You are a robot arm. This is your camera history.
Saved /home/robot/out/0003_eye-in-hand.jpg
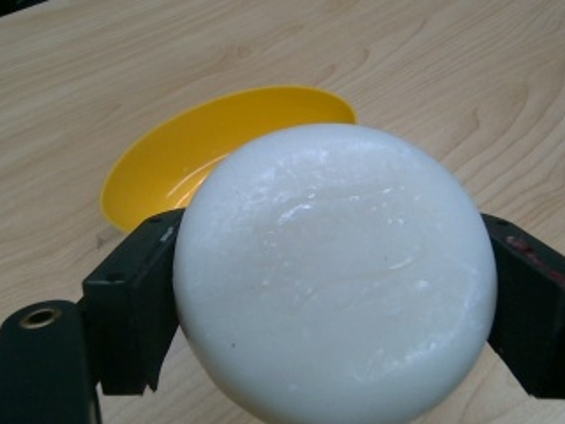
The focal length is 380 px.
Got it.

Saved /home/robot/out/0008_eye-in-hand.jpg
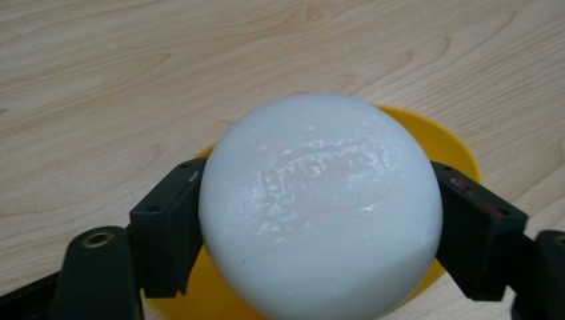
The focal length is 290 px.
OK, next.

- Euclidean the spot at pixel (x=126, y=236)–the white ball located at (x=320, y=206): 0.046 metres
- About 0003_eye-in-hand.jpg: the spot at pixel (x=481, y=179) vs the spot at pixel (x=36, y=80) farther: the spot at pixel (x=36, y=80)
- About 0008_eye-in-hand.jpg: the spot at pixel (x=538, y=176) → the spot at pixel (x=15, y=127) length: 0.307 metres
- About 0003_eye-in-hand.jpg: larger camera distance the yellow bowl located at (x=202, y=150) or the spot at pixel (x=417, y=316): the yellow bowl located at (x=202, y=150)
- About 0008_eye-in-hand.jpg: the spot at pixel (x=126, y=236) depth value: 0.065 metres
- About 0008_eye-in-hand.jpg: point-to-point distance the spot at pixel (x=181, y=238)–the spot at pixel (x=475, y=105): 0.198 metres
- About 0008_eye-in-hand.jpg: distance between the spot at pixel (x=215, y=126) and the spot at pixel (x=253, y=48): 0.063 metres
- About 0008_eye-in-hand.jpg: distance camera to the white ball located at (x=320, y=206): 0.071 metres
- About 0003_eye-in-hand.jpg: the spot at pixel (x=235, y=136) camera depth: 0.208 metres
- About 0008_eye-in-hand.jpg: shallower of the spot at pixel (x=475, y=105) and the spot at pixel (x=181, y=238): the spot at pixel (x=181, y=238)
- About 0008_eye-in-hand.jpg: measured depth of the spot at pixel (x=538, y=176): 0.171 metres
